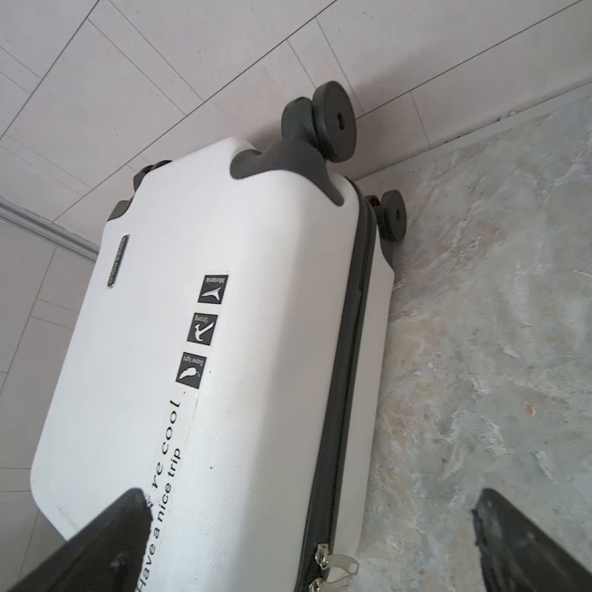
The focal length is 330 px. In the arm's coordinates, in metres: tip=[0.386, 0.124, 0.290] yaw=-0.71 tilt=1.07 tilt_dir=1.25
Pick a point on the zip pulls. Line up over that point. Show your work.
Zip pulls: at (331, 561)
Spot straight below the gripper: (476, 503)
Gap right in the image: about -0.093 m
Gap up in the image: about -0.035 m
Image right, in the arm's axes = (cos(yaw), sin(yaw)) = (cos(-0.71), sin(-0.71)) = (0.758, -0.652)
Image up, in the arm's axes = (-sin(yaw), cos(yaw)) = (0.652, 0.758)
Move = gap right * image right + gap up * image up = -0.093 * (0.758, -0.652) + (-0.035) * (0.652, 0.758) = (-0.093, 0.034) m
New position = tip + move = (0.386, 0.124) + (-0.093, 0.034) = (0.293, 0.158) m
Distance to move = sqrt((-0.093)^2 + 0.034^2) = 0.099 m
Lined up already (within 0.02 m)? 0.099 >= 0.02, so no
